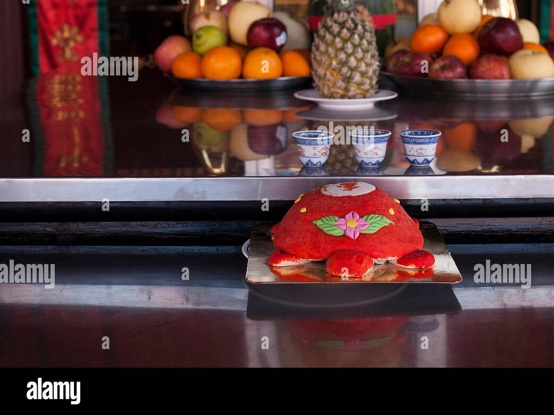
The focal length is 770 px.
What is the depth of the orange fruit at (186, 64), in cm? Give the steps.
Edges: (171, 66), (201, 66)
True span ≈ 8.8 cm
Apparent span = 201 - 171 = 30 px
Distance from the camera = focal length * true span / apparent span = 770 * 8.8 / 30 = 225.9 cm
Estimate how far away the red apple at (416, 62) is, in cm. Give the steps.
Edges: (398, 63), (429, 63)
True span ≈ 9.1 cm
Apparent span = 429 - 398 = 31 px
Distance from the camera = focal length * true span / apparent span = 770 * 9.1 / 31 = 226.0 cm
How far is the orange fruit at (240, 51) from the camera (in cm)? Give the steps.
Edges: (229, 42), (244, 58)
True span ≈ 6.9 cm
Apparent span = sqrt((244 - 229)^2 + (58 - 42)^2) = 22 px
Distance from the camera = focal length * true span / apparent span = 770 * 6.9 / 22 = 241.5 cm
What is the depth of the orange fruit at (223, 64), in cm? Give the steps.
Edges: (200, 63), (242, 63)
True span ≈ 12.0 cm
Apparent span = 242 - 200 = 42 px
Distance from the camera = focal length * true span / apparent span = 770 * 12.0 / 42 = 220.0 cm
